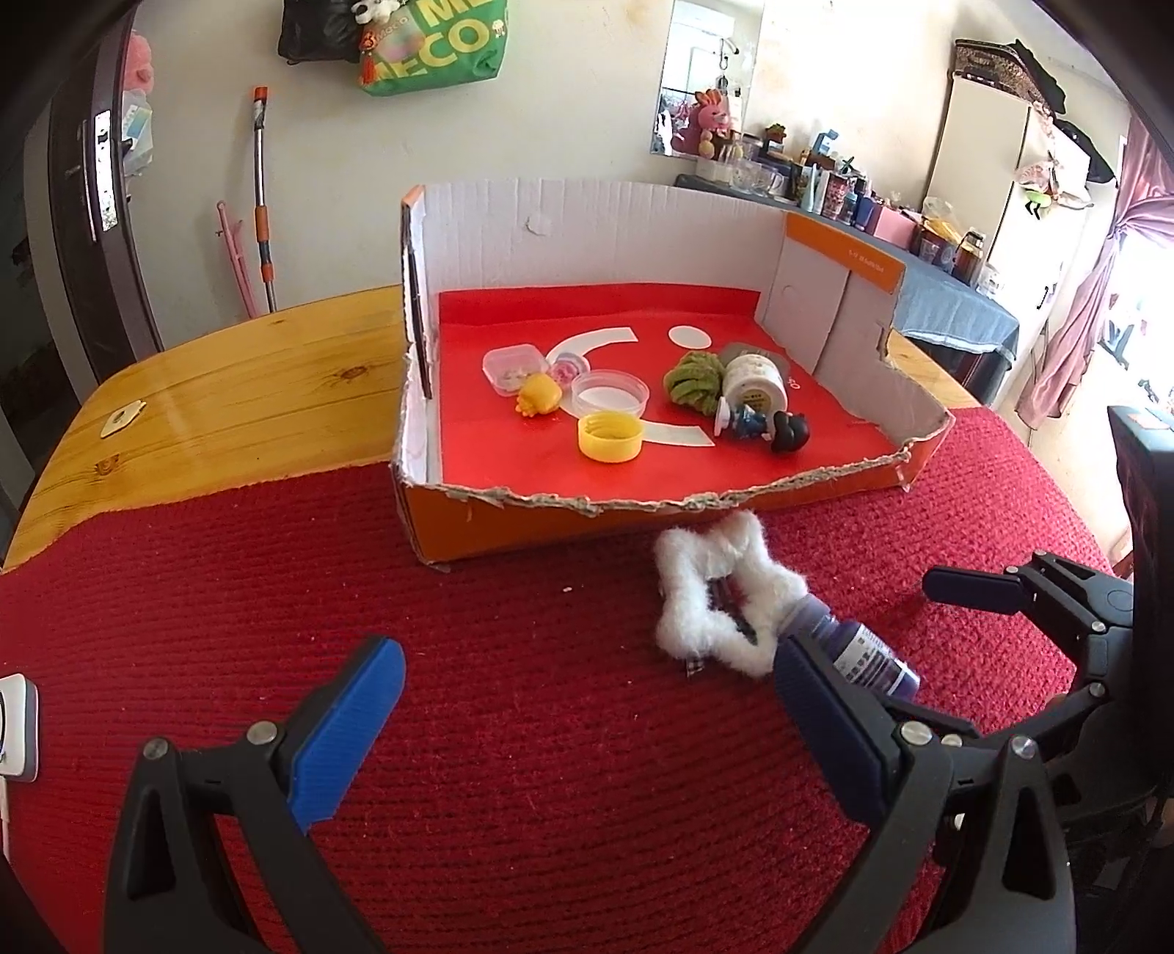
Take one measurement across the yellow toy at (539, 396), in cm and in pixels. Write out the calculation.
True size ~ 2.4 cm
Endpoints: (527, 417), (551, 378)
Size in the image = sqrt((551 - 527)**2 + (417 - 378)**2) = 46 px
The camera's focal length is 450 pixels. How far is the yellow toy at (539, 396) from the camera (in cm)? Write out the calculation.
Depth = focal length * true size / size in the image = 450 * 2.4 / 46 = 23.5 cm
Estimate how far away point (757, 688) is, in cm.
14.5
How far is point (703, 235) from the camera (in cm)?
28.9
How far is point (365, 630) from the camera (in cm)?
14.6
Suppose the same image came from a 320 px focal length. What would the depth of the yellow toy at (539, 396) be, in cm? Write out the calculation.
Depth = focal length * true size / size in the image = 320 * 2.4 / 46 = 16.7 cm
